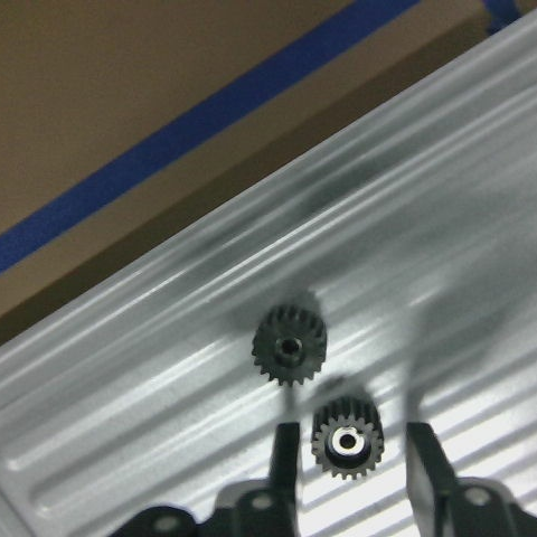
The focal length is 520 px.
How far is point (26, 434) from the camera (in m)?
0.17
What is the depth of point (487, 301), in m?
0.15
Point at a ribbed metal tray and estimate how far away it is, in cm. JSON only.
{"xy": [474, 234], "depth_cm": 15.0}
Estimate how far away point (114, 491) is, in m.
0.17
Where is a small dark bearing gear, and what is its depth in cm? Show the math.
Position in the image: (291, 338)
Edges: (289, 305), (289, 385)
Size in the image = 385 - 305 = 80 px
Actual size ≈ 2.3 cm
Depth = focal length × actual size / size in the image = 520 × 2.3 / 80 = 14.9 cm
